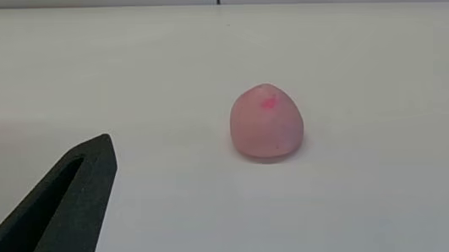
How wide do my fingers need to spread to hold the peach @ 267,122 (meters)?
0.056

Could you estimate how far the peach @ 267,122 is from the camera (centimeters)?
40.3

